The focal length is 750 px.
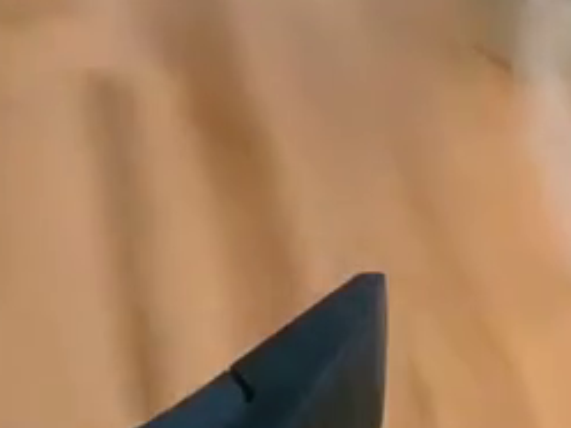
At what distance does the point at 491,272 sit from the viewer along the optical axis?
1.194 ft

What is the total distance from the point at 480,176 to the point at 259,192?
114 millimetres

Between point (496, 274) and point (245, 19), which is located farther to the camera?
point (245, 19)

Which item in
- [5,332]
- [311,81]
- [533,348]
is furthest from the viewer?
[311,81]

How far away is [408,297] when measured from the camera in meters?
0.36

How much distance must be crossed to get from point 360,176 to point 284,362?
315 mm

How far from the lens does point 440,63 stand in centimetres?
41.1

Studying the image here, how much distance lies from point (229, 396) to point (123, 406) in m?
0.30

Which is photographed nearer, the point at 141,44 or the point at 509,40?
the point at 509,40

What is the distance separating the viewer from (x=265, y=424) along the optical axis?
67 mm

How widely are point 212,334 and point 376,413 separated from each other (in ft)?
0.90

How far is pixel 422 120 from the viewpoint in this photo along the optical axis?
1.306ft

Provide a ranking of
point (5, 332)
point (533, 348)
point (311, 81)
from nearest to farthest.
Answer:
point (533, 348)
point (5, 332)
point (311, 81)

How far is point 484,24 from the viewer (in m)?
0.39

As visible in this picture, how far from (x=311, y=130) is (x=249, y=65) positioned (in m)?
0.05

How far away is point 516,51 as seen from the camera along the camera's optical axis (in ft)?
1.28

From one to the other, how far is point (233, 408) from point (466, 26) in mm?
382

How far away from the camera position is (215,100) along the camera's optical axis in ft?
1.35

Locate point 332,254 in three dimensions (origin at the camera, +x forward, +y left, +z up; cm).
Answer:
(37.5, -2.5, -2.0)

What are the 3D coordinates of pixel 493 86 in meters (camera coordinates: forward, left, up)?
(0.403, -0.116, 0.072)

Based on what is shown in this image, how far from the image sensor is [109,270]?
381mm

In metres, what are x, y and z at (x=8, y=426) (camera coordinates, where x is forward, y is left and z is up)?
(0.359, 0.115, -0.090)

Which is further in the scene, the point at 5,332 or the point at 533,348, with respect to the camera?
the point at 5,332
